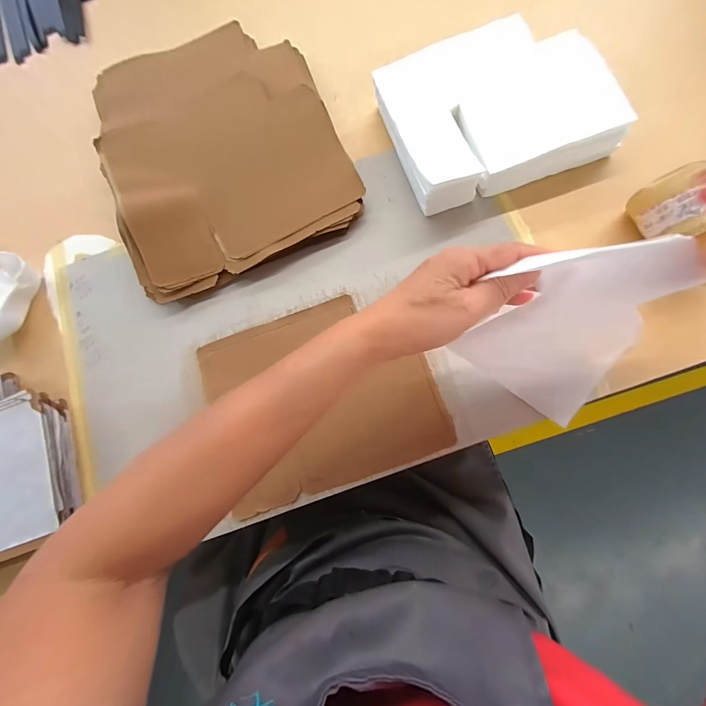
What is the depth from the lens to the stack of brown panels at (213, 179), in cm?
37.0
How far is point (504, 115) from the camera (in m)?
0.338
